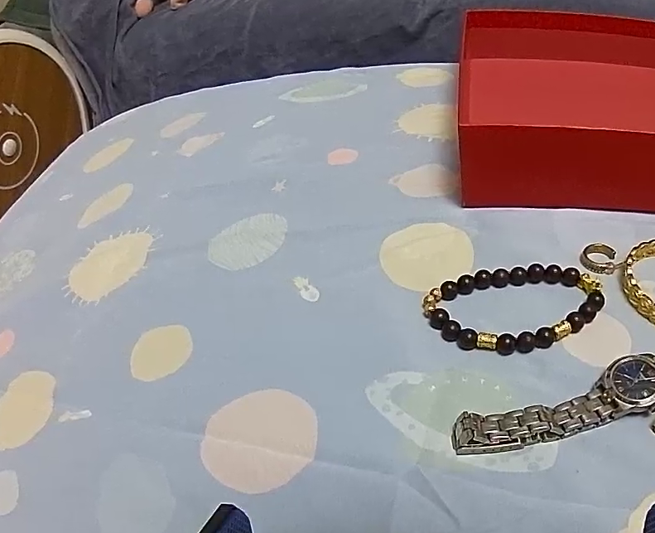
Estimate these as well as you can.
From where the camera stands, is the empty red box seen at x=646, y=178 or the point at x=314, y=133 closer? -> The empty red box seen at x=646, y=178 is nearer.
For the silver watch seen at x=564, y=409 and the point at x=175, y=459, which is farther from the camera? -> The point at x=175, y=459 is the more distant one.
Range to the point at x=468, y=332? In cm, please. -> Estimated at 20 cm.
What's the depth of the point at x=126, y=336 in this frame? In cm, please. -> It's 26 cm away.
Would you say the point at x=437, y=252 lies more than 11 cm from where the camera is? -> yes
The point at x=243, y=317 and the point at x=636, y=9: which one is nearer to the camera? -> The point at x=243, y=317 is nearer the lens.
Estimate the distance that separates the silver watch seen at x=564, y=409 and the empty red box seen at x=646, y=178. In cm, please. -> They're about 14 cm apart.
